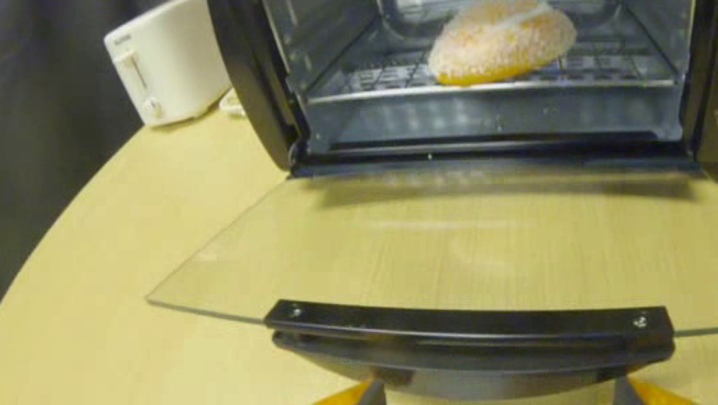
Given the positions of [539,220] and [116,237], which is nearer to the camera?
[539,220]

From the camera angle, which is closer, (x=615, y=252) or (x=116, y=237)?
(x=615, y=252)

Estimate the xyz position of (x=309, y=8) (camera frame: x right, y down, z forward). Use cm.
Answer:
(-4.5, -15.6, 29.9)

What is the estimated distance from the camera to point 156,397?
24.0 centimetres

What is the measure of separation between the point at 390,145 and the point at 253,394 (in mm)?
197

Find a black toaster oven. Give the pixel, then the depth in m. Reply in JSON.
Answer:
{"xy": [521, 36], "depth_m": 0.237}

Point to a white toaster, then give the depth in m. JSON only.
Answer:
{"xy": [165, 57], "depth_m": 0.478}

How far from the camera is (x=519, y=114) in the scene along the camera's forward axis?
11.11 inches

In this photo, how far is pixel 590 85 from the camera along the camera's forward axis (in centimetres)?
25.2

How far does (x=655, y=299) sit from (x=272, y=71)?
10.64 inches

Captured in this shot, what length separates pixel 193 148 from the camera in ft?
1.535

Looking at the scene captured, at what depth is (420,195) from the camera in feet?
0.966

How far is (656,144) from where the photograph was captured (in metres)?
0.230

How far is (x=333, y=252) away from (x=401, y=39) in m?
0.253

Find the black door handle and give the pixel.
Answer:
[468,335]

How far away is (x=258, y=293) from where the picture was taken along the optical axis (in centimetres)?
27.4

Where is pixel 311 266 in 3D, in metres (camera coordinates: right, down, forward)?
(-0.031, 0.044, 0.277)

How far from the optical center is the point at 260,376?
23.1 cm

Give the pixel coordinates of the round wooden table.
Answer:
[65,292]

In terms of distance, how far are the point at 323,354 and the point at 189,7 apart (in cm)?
51.2

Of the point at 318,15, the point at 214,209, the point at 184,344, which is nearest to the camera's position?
the point at 184,344
